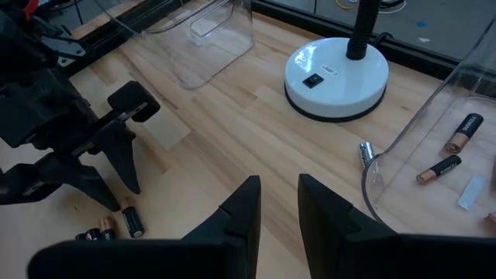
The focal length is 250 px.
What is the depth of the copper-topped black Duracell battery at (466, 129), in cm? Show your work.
True size ≈ 4.8 cm
Endpoints: (449, 152), (478, 114)
Size in pixels = sqrt((478 - 449)^2 + (152 - 114)^2) = 48 px
Distance = focal length * true size / size in pixels = 250 * 4.8 / 48 = 25.0 cm
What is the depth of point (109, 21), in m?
0.54
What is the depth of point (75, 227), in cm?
28.7
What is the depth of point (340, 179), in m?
0.26
